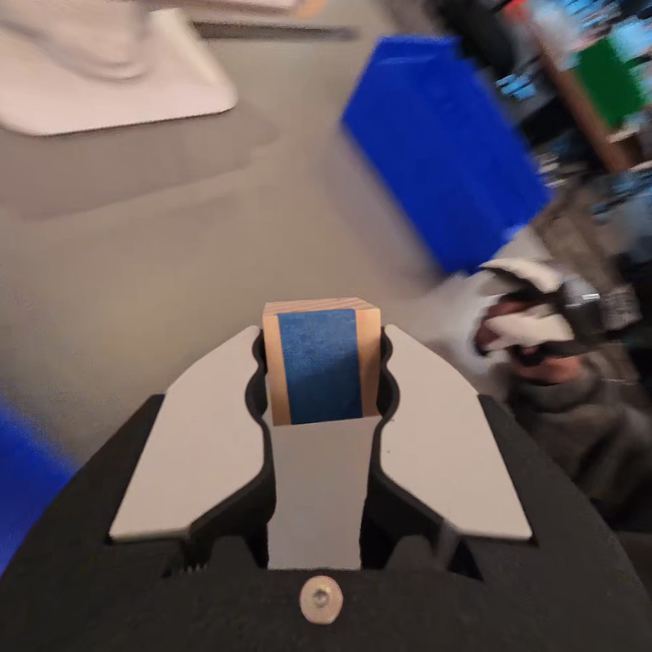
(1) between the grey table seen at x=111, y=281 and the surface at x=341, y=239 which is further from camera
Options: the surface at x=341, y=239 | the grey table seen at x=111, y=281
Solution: the surface at x=341, y=239
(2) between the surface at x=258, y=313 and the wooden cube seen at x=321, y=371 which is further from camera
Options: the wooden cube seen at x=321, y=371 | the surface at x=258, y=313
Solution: the surface at x=258, y=313
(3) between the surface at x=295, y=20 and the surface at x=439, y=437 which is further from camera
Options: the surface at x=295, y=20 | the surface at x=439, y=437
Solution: the surface at x=295, y=20
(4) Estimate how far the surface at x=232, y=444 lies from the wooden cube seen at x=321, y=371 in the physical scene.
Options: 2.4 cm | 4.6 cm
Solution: 4.6 cm
